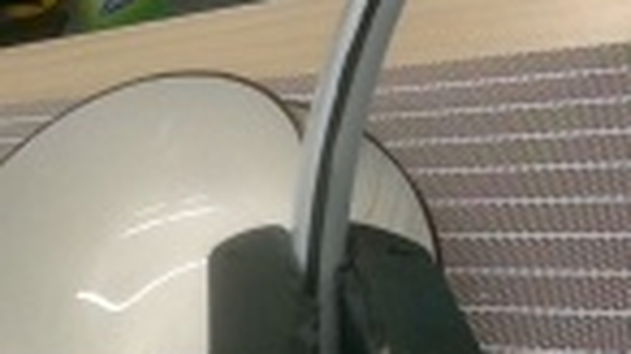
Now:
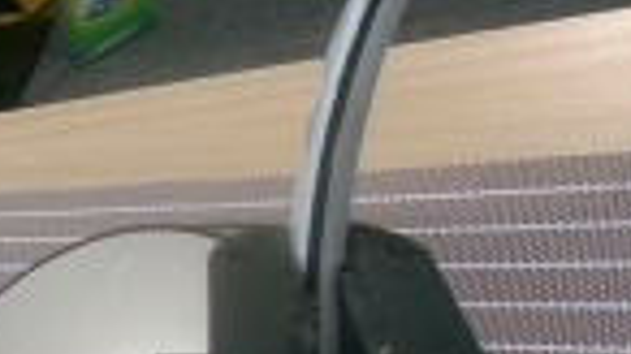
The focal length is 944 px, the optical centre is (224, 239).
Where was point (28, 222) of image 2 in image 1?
[53, 124]
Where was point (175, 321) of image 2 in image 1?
[188, 155]
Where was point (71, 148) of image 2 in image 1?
[93, 71]
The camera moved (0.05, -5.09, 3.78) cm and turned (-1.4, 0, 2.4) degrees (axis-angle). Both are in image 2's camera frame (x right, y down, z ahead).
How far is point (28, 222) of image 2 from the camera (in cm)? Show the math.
Match in image 1: (53, 124)
Lens distortion: small
Without the rotation = (53, 124) rotated by (1.4, 0, -2.4) degrees = (47, 108)
Disparity in y = 108 - 222 = -114 px
Pixels from centre = 108 - 239 = -131 px
Depth = (focal length * move down - pixels from centre * move ahead) / disparity = (944 * (-5.09) - (-131) * 3.78) / (-114) = (-4804.96 - (-495.18)) / (-114) = -4309.78 / (-114) = 37.8 cm
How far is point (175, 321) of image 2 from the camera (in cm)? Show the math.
Match in image 1: (188, 155)
Lens distortion: small
Without the rotation = (188, 155) rotated by (1.4, 0, -2.4) degrees = (184, 133)
Disparity in y = 133 - 321 = -188 px
Pixels from centre = 133 - 239 = -106 px
Depth = (focal length * move down - pixels from centre * move ahead) / disparity = (944 * (-5.09) - (-106) * 3.78) / (-188) = (-4804.96 - (-400.68)) / (-188) = -4404.28 / (-188) = 23.4 cm
